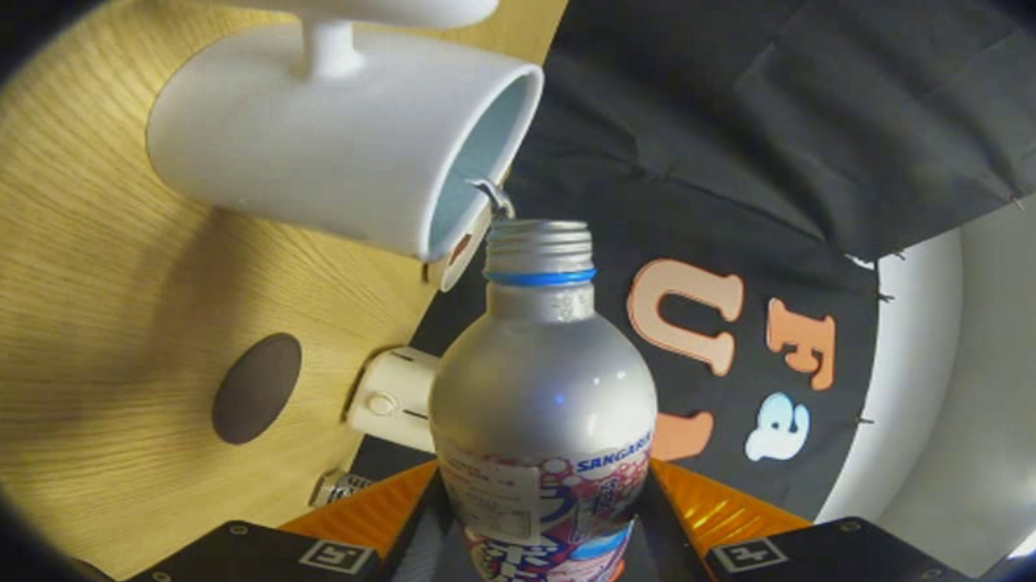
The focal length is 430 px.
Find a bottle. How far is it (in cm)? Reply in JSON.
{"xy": [544, 413], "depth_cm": 9.3}
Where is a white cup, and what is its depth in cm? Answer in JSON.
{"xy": [338, 137], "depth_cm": 8.0}
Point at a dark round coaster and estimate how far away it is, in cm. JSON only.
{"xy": [257, 388], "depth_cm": 24.4}
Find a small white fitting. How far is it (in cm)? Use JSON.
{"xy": [392, 397], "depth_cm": 50.9}
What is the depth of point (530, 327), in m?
0.101
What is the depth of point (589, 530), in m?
0.105
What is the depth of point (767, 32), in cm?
50.7
